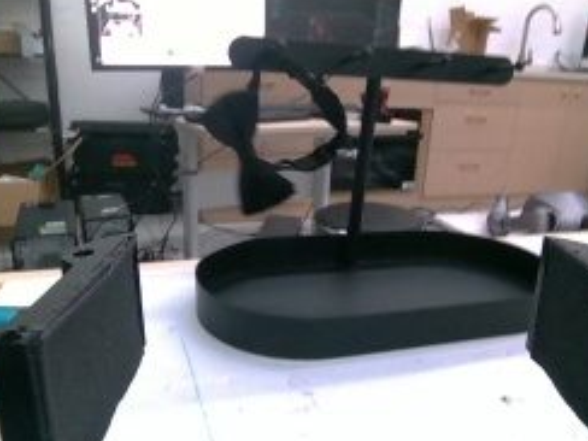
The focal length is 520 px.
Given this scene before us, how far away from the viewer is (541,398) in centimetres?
30.3

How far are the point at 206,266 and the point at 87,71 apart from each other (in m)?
2.847

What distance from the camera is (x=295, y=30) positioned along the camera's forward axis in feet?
6.452

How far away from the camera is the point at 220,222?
262.9cm

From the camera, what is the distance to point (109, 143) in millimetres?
2712

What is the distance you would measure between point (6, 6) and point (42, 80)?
403mm

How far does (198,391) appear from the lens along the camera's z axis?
294mm

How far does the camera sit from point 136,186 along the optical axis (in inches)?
109.79

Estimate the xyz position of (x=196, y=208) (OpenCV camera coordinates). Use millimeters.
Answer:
(-361, -43, 1929)

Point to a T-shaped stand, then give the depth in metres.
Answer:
(372, 68), 0.420 metres

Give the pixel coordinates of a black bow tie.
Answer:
[249,145]

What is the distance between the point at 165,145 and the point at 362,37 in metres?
1.247

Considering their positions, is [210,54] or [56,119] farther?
[56,119]

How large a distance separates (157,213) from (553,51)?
2.814 metres

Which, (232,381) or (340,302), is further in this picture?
(340,302)

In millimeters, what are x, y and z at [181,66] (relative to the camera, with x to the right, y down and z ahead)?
(-369, -506, 1733)

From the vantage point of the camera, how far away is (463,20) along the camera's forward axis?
320.8 centimetres

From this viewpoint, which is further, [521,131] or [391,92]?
[521,131]

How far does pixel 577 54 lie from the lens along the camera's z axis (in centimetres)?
361.2
